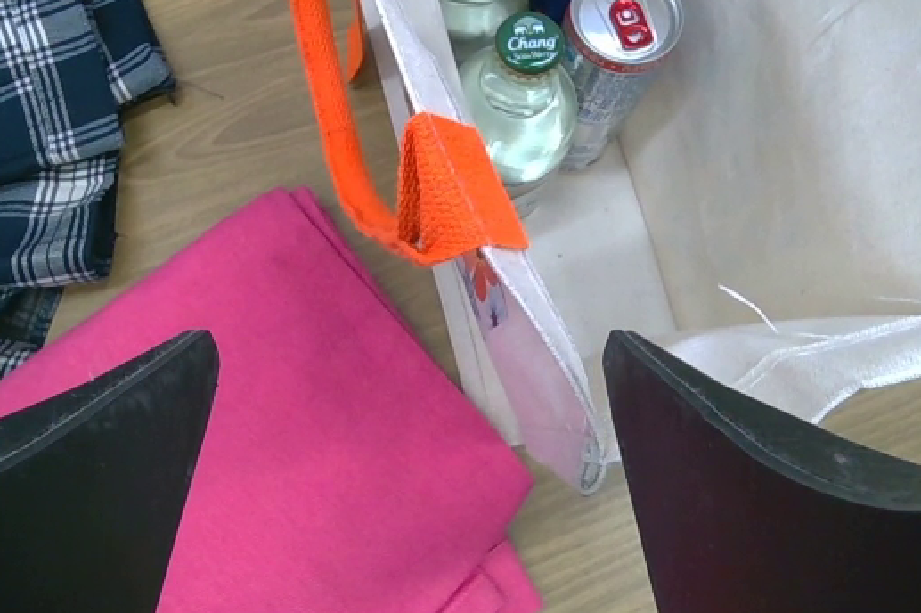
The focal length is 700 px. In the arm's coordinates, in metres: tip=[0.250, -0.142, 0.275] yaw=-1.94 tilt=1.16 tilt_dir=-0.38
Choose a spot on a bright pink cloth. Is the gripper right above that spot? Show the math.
Bright pink cloth: at (344, 553)
Going straight down, the gripper lands at: (412, 417)
Error right in the image ≈ -0.034 m
Error up in the image ≈ -0.068 m
Image right, in the arm's axes = (cos(yaw), sin(yaw)) = (cos(-1.94), sin(-1.94)) = (-0.361, -0.933)
Image up, in the arm's axes = (-sin(yaw), cos(yaw)) = (0.933, -0.361)
Move = error right · image right + error up · image up = -0.034 · (-0.361, -0.933) + (-0.068) · (0.933, -0.361) = (-0.051, 0.056) m
Goal = tip + move = (0.250, -0.142) + (-0.051, 0.056) = (0.199, -0.086) m
Length of the move = √((-0.051)² + 0.056²) = 0.076 m
Lined up (within 0.02 m)? 0.076 ≥ 0.02, so no
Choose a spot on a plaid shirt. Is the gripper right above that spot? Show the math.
Plaid shirt: at (11, 41)
Going straight down, the gripper lands at: (412, 417)
Error right in the image ≈ -0.235 m
Error up in the image ≈ 0.210 m
Image right, in the arm's axes = (cos(yaw), sin(yaw)) = (cos(-1.94), sin(-1.94)) = (-0.361, -0.933)
Image up, in the arm's axes = (-sin(yaw), cos(yaw)) = (0.933, -0.361)
Move = error right · image right + error up · image up = -0.235 · (-0.361, -0.933) + 0.210 · (0.933, -0.361) = (0.281, 0.143) m
Goal = tip + move = (0.250, -0.142) + (0.281, 0.143) = (0.531, 0.001) m
Length of the move = √(0.281² + 0.143²) = 0.315 m
Lined up (within 0.02 m)? 0.315 ≥ 0.02, so no
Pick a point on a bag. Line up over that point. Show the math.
Bag: at (791, 216)
Going straight down, the gripper lands at: (412, 417)
Error right in the image ≈ 0.156 m
Error up in the image ≈ 0.073 m
Image right, in the arm's axes = (cos(yaw), sin(yaw)) = (cos(-1.94), sin(-1.94)) = (-0.361, -0.933)
Image up, in the arm's axes = (-sin(yaw), cos(yaw)) = (0.933, -0.361)
Move = error right · image right + error up · image up = 0.156 · (-0.361, -0.933) + 0.073 · (0.933, -0.361) = (0.012, -0.172) m
Goal = tip + move = (0.250, -0.142) + (0.012, -0.172) = (0.262, -0.314) m
Length of the move = √(0.012² + (-0.172)²) = 0.172 m
Lined up before moving (within 0.02 m)? 0.172 ≥ 0.02, so no
